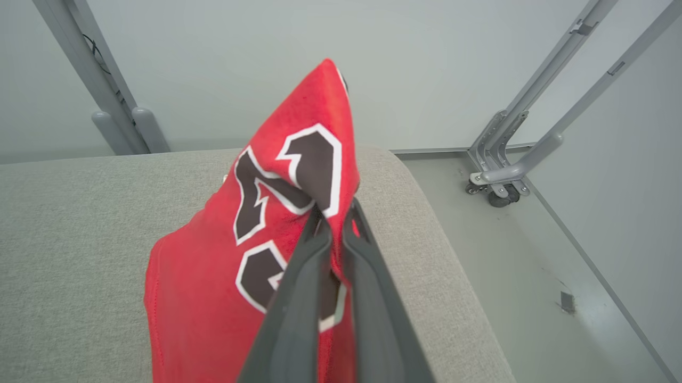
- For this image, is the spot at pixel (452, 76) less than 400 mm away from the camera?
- No
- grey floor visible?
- Yes
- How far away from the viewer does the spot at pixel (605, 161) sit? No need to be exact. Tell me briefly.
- Roughly 612 mm.
